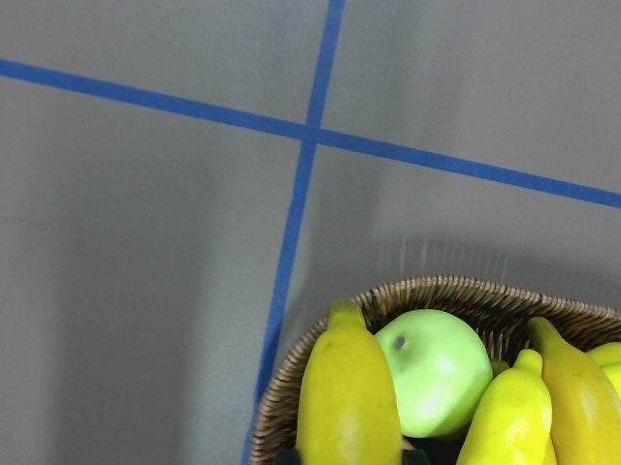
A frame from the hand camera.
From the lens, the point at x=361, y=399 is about 0.152 m away.
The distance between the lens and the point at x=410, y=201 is 0.314 m.
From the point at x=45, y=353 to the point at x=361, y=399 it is 0.247 m.
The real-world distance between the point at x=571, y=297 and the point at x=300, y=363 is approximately 0.214 m.
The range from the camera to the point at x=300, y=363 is 0.248 m.
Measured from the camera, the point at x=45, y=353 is 0.301 m away.
